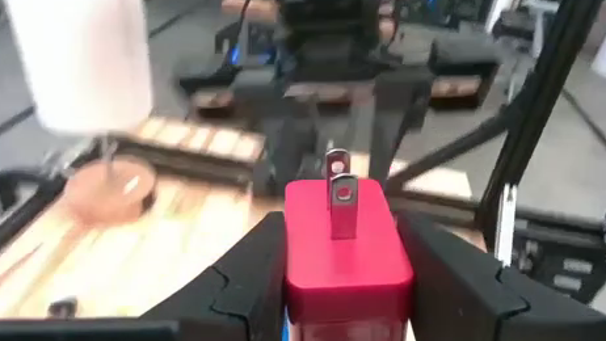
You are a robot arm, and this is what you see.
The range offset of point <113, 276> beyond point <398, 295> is 51.0 centimeters.
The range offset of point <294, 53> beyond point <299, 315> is 14.8 centimeters.
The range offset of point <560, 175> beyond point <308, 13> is 236.3 centimeters.
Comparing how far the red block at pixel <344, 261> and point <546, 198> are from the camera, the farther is point <546, 198>.
